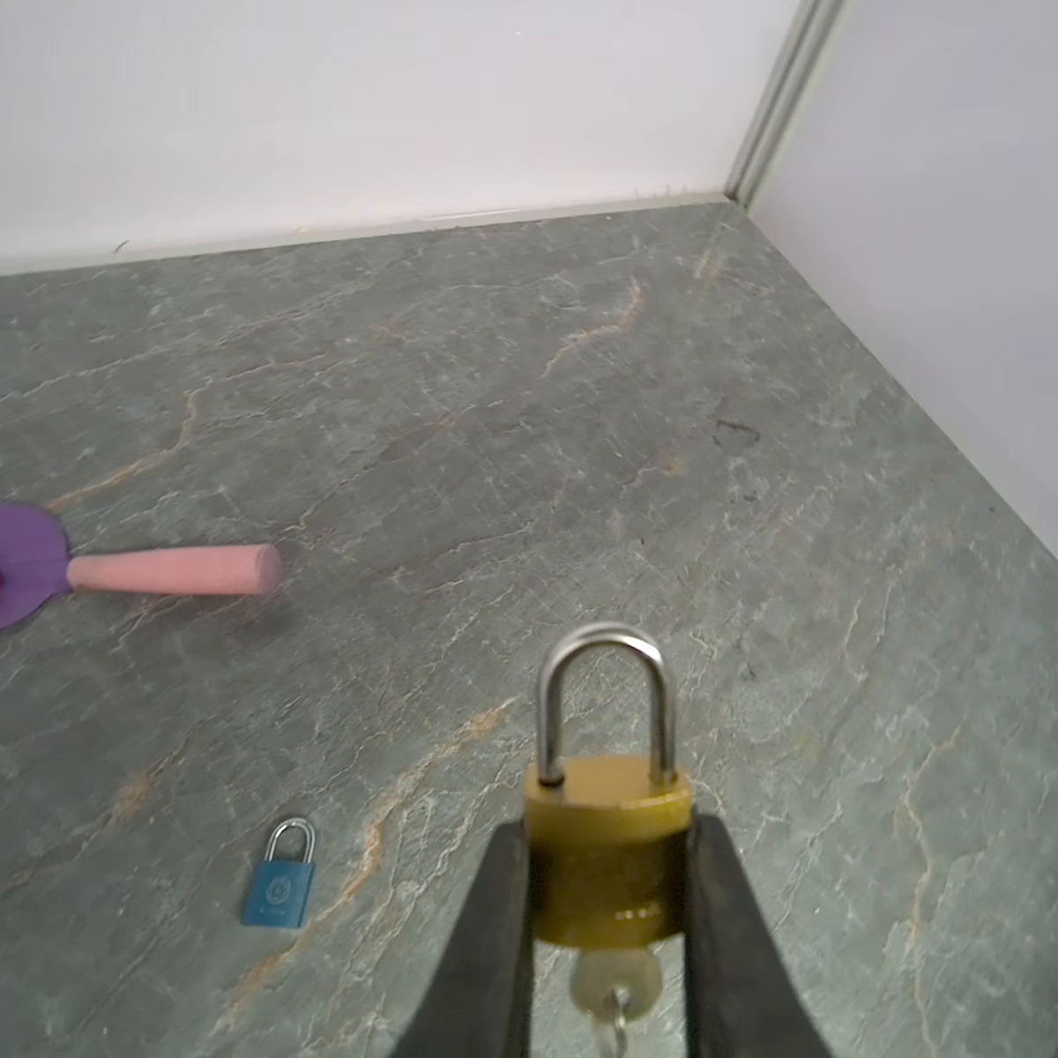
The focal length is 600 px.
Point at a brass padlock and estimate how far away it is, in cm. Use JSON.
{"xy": [606, 806], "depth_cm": 8.6}
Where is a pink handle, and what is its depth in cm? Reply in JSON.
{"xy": [176, 570], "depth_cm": 31.4}
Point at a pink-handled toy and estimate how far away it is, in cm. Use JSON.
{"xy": [6, 534], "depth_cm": 32.0}
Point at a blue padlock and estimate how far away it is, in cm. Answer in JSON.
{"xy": [277, 901], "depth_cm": 26.8}
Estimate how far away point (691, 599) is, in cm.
41.9
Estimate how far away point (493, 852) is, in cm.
8.6
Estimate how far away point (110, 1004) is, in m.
0.25
